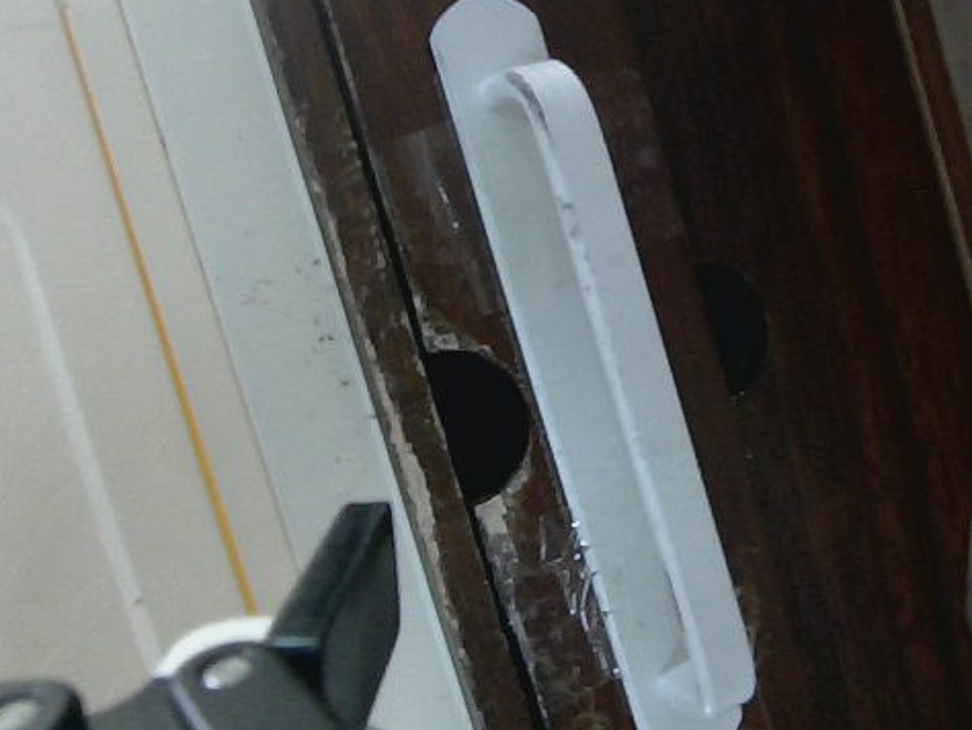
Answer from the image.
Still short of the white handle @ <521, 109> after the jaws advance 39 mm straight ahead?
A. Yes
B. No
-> A. Yes
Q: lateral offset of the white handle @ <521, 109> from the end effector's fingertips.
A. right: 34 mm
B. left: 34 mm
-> B. left: 34 mm
